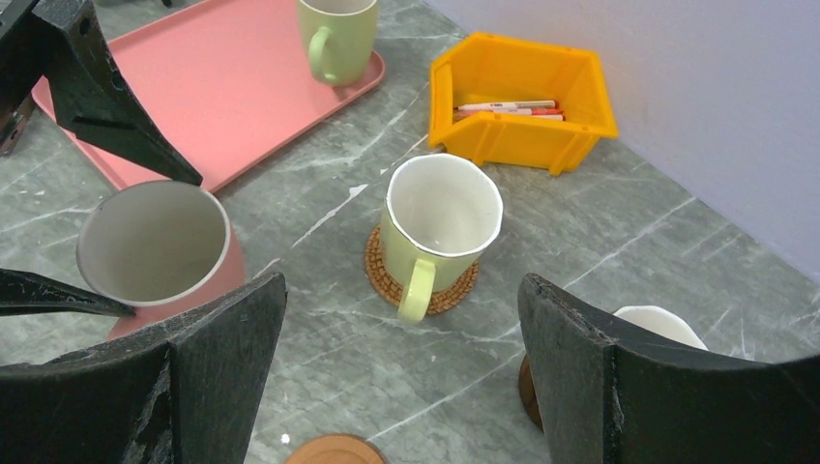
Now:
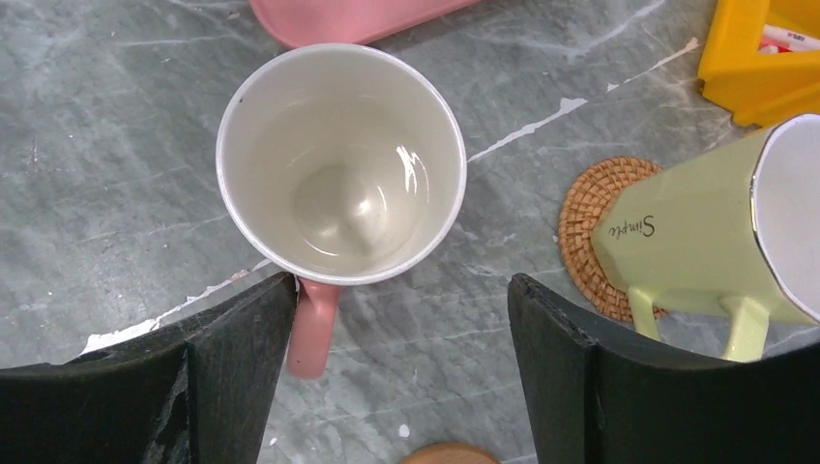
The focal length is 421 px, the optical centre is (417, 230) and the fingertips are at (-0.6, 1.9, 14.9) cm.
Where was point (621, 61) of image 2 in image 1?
[385, 154]
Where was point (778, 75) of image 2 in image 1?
[465, 132]
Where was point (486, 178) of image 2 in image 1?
[308, 252]
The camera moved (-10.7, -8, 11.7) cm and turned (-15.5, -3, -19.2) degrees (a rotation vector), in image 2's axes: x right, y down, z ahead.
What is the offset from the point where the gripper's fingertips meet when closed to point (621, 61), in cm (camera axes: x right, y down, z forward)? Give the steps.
Match in image 1: (385, 154)
Lens distortion: small
Corrected for the turn = (385, 154) rotated by (15.5, 3, 19.2) degrees = (454, 26)
Shift in x = 454 - 621 = -167 px
Pixels from centre = 454 - 417 = 37 px
Depth = (focal length * move right - pixels from centre * move ahead) / shift = (421 * (-10.7) - 37 * 11.7) / (-167) = (-4504.7 - 432.9) / (-167) = -4937.6 / (-167) = 29.6 cm
Right of the camera ~ 14.4 cm
Down from the camera ~ -12.0 cm
Offset = (right, down, depth) - fingertips = (14.4, -12.0, 29.6) - (-0.6, 1.9, 14.9) = (15.0, -13.9, 14.7) cm
If I closed now, would that point be between the fingertips? no
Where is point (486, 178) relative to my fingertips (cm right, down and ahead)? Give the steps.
Match in image 1: (308, 252)
Lens distortion: small
Corrected for the turn = (308, 252) rotated by (15.5, 3, 19.2) degrees = (346, 104)
Shift in x = 346 - 486 = -140 px
Pixels from centre = 346 - 417 = -71 px
Depth = (focal length * move right - pixels from centre * move ahead) / shift = (421 * (-10.7) - (-71) * 11.7) / (-140) = (-4504.7 - (-830.7)) / (-140) = -3674 / (-140) = 26.2 cm
Right of the camera = (x - centre x) * depth / focal length = (486 - 417) * 26.2 / 421 = 4.3 cm
Down from the camera = (y - centre y) * depth / focal length = (178 - 230) * 26.2 / 421 = -3.2 cm
Offset = (right, down, depth) - fingertips = (4.3, -3.2, 26.2) - (-0.6, 1.9, 14.9) = (4.9, -5.1, 11.3) cm
If I closed now, would that point be between the fingertips? no
